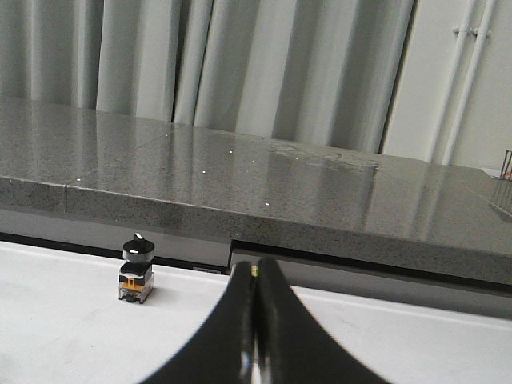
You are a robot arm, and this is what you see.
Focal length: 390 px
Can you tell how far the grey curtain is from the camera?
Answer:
111.2 cm
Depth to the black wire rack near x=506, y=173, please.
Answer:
106.2 cm
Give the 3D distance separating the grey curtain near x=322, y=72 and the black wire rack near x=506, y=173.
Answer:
56.2 cm
